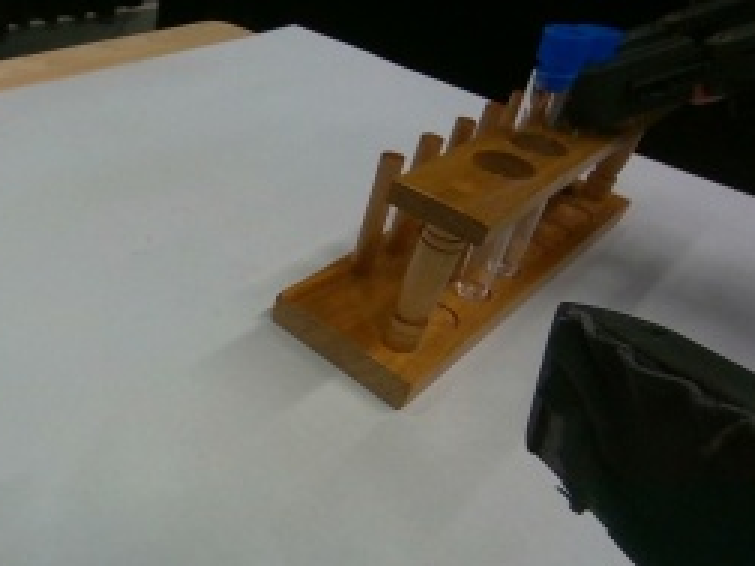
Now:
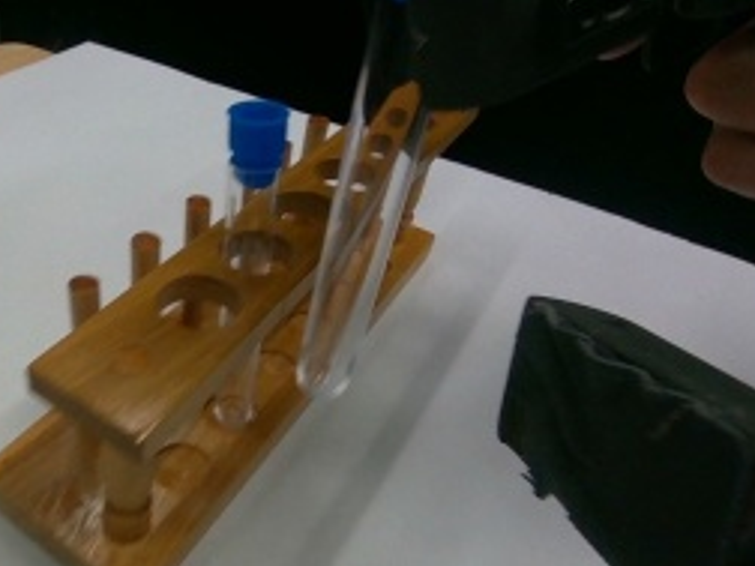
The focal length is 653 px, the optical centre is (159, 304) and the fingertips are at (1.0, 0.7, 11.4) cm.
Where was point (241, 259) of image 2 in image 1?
[529, 146]
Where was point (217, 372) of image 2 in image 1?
[527, 204]
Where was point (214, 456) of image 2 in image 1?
[459, 314]
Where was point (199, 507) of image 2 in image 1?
[452, 342]
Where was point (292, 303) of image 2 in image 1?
[570, 178]
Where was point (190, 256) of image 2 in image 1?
[487, 141]
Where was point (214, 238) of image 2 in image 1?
[503, 133]
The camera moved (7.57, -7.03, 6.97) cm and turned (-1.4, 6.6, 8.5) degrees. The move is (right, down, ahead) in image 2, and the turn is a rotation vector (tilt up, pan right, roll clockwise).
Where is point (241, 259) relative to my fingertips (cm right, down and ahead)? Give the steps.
Same point in image 1: (529, 146)
Lens distortion: small
Without the rotation = (529, 146) rotated by (1.4, -6.6, -8.5) degrees = (411, 93)
Disparity in x = 411 − 241 = 170 px
Pixels from centre = 411 − 159 = 252 px
Depth = (focal length × move right − pixels from centre × move ahead) / disparity = (653 × 7.57 − 252 × 6.97) / 170 = (4943.21 − 1756.44) / 170 = 3186.77 / 170 = 18.7 cm
Right of the camera = (x − centre x) × depth / focal length = (241 − 159) × 18.7 / 653 = 2.3 cm
Down from the camera = (y − centre y) × depth / focal length = (259 − 304) × 18.7 / 653 = -1.3 cm
Offset = (right, down, depth) − fingertips = (2.3, -1.3, 18.7) − (1.0, 0.7, 11.4) = (1.3, -2.0, 7.3) cm
Between the fingers? no
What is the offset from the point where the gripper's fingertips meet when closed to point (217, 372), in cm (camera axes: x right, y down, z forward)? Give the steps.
Same point in image 1: (527, 204)
Lens distortion: small
Without the rotation = (527, 204) rotated by (1.4, -6.6, -8.5) degrees = (417, 148)
Disparity in y = 148 − 372 = -224 px
Pixels from centre = 148 − 304 = -156 px
Depth = (focal length × move down − pixels from centre × move ahead) / disparity = (653 × (-7.03) − (-156) × 6.97) / (-224) = (-4590.59 − (-1087.32)) / (-224) = -3503.27 / (-224) = 15.6 cm
Right of the camera = (x − centre x) × depth / focal length = (217 − 159) × 15.6 / 653 = 1.4 cm
Down from the camera = (y − centre y) × depth / focal length = (372 − 304) × 15.6 / 653 = 1.6 cm
Offset = (right, down, depth) − fingertips = (1.4, 1.6, 15.6) − (1.0, 0.7, 11.4) = (0.4, 0.9, 4.2) cm
Between the fingers? no
